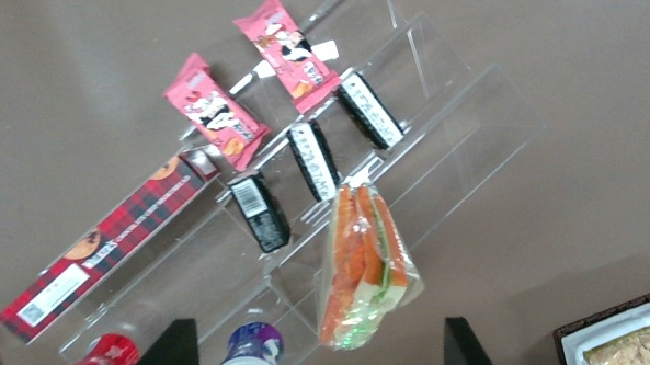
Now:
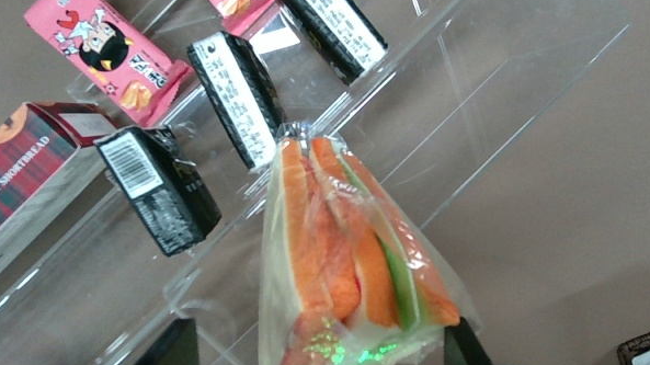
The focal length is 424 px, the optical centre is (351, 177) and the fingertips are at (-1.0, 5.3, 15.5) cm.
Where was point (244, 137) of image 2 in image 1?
[317, 183]
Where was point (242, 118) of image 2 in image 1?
[316, 172]
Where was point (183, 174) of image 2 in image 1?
[276, 203]
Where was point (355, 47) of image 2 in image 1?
[385, 133]
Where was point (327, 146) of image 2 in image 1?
[365, 192]
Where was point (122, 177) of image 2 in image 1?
[242, 204]
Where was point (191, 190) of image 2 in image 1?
[279, 212]
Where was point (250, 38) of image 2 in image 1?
[314, 115]
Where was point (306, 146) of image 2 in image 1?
[353, 191]
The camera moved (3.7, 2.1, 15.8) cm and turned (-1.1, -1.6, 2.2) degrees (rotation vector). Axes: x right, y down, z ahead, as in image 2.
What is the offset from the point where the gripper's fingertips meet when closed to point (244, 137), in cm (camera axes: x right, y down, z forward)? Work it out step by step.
Same point in image 1: (317, 183)
Lens distortion: small
Without the rotation = (317, 183) rotated by (1.1, 1.6, -2.2) degrees = (329, 176)
Shift in x = 329 - 244 = 85 px
Pixels from centre = 329 - 351 = -22 px
Depth = (focal length * move right - pixels from centre * move ahead) / shift = (424 * 3.7 - (-22) * 15.8) / 85 = (1568.8 - (-347.6)) / 85 = 1916.4 / 85 = 22.5 cm
Right of the camera = (x - centre x) * depth / focal length = (244 - 351) * 22.5 / 424 = -5.7 cm
Down from the camera = (y - centre y) * depth / focal length = (137 - 177) * 22.5 / 424 = -2.1 cm
Offset = (right, down, depth) - fingertips = (-5.7, -2.1, 22.5) - (-1.0, 5.3, 15.5) = (-4.7, -7.4, 7.0) cm
Is that point where the fingertips would close? no
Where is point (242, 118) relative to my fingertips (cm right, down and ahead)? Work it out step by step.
Same point in image 1: (316, 172)
Lens distortion: small
Without the rotation = (316, 172) rotated by (1.1, 1.6, -2.2) degrees = (328, 165)
Shift in x = 328 - 242 = 86 px
Pixels from centre = 328 - 351 = -23 px
Depth = (focal length * move right - pixels from centre * move ahead) / shift = (424 * 3.7 - (-23) * 15.8) / 86 = (1568.8 - (-363.4)) / 86 = 1932.2 / 86 = 22.5 cm
Right of the camera = (x - centre x) * depth / focal length = (242 - 351) * 22.5 / 424 = -5.8 cm
Down from the camera = (y - centre y) * depth / focal length = (118 - 177) * 22.5 / 424 = -3.1 cm
Offset = (right, down, depth) - fingertips = (-5.8, -3.1, 22.5) - (-1.0, 5.3, 15.5) = (-4.8, -8.4, 7.0) cm
Is that point where the fingertips would close? no
